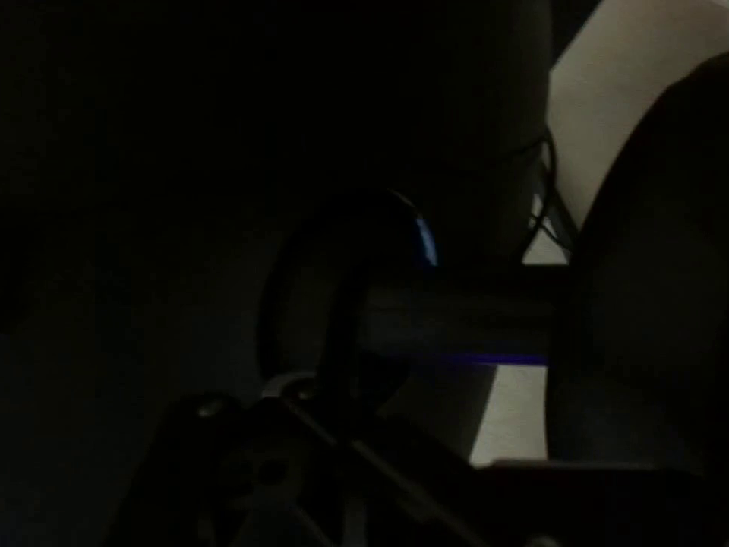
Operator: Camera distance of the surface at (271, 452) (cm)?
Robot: 11.4 centimeters
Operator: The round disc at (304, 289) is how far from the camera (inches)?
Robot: 9.8 inches
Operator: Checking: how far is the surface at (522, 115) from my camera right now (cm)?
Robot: 39.1 centimeters
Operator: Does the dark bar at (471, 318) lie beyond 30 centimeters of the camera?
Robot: No
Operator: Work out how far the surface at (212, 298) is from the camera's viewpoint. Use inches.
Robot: 9.2 inches
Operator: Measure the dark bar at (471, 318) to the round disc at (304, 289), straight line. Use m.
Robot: 0.075 meters
